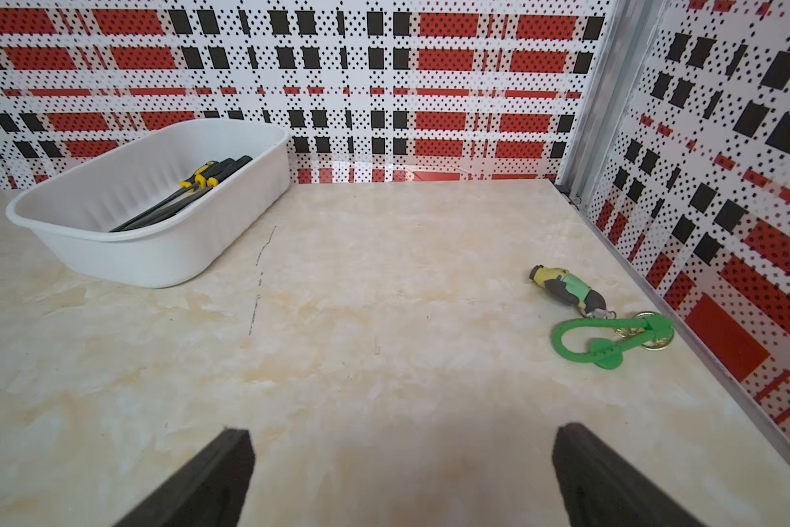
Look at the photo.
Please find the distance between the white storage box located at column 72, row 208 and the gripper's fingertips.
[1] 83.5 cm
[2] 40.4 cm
2

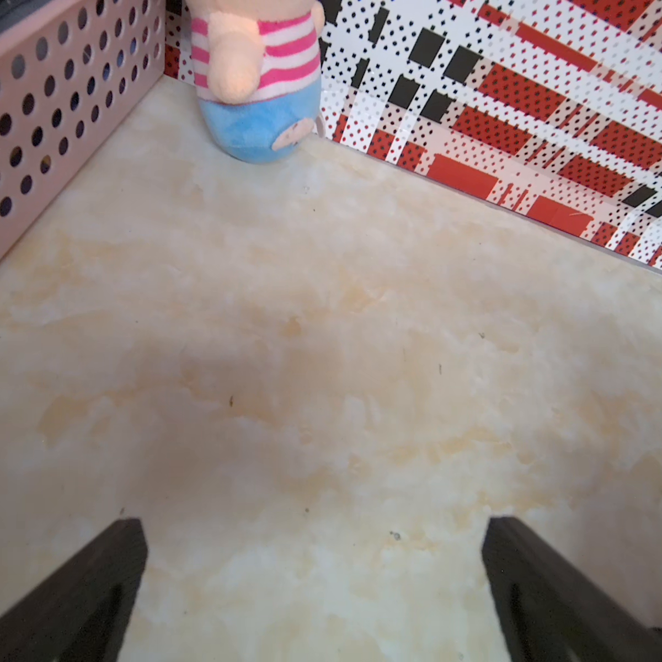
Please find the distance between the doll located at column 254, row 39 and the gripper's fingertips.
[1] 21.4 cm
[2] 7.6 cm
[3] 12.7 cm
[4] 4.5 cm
1

